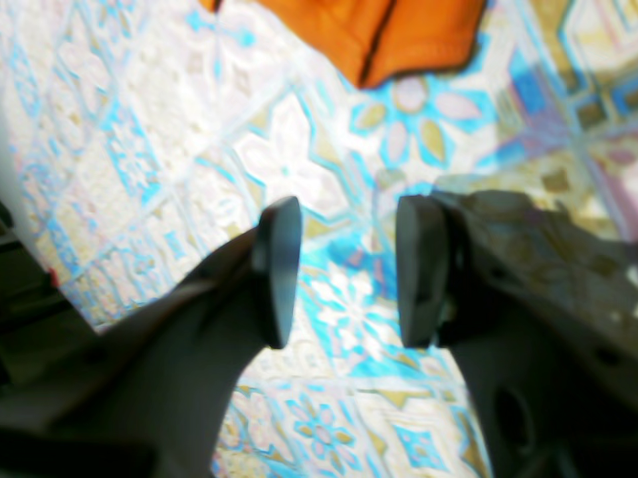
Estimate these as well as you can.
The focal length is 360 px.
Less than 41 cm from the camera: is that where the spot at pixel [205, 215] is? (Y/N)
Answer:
Y
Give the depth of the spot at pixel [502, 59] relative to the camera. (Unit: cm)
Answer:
Its depth is about 11.8 cm.
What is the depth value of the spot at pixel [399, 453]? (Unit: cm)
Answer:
Around 22.2 cm.
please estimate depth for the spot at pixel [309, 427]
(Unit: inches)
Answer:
The depth is 11.2 in.
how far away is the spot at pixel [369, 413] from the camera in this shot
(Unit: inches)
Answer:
Depth: 9.1 in.
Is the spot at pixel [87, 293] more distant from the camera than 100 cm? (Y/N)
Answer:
N
